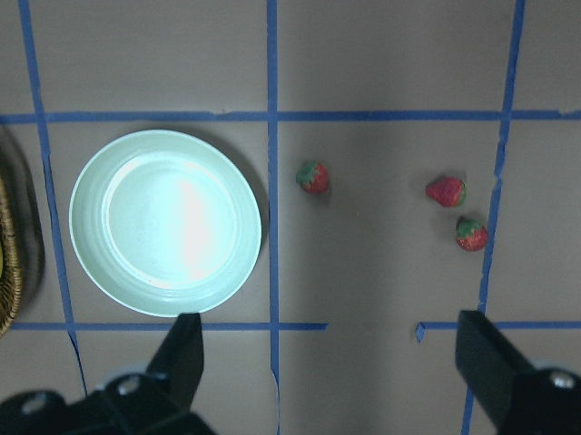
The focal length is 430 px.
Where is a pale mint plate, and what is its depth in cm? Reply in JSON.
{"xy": [164, 217], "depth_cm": 45.1}
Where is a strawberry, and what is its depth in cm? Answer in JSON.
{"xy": [447, 190], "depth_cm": 42.5}
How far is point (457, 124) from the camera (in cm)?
43.1
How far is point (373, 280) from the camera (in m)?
0.478
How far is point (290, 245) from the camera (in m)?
0.466
